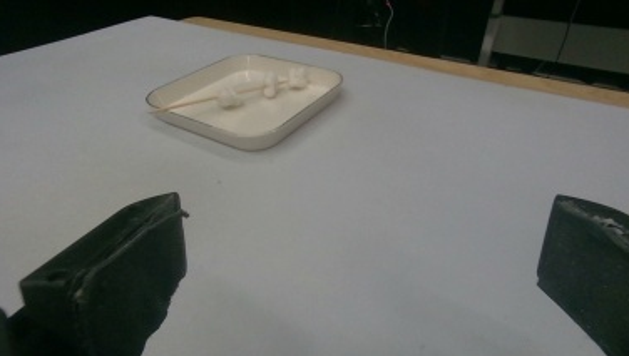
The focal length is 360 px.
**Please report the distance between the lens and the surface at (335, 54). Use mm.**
479 mm

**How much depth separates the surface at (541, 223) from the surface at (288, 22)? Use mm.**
1400 mm

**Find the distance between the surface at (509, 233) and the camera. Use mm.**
217 mm

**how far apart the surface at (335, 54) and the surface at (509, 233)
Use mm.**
340 mm

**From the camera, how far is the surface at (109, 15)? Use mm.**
798 mm

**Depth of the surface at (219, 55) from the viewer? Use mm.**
486 mm

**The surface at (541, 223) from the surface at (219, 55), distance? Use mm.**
420 mm

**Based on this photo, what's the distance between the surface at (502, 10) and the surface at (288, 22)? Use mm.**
915 mm

